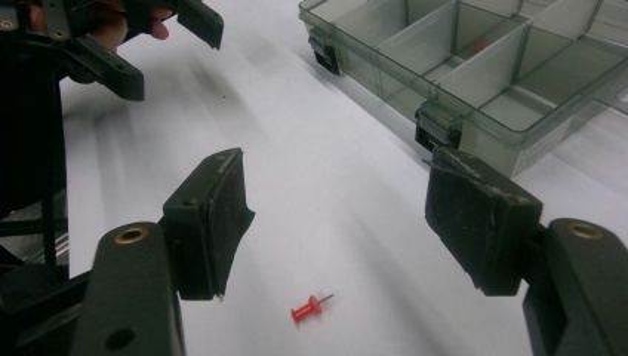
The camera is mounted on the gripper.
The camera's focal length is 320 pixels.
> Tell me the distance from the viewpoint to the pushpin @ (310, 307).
14.8 centimetres
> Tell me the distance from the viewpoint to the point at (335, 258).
16.5 centimetres
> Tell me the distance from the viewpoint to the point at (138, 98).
19.6 centimetres
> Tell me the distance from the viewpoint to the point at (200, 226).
6.9 centimetres
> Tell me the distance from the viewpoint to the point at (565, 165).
16.1 centimetres
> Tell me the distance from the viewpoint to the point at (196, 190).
7.6 centimetres
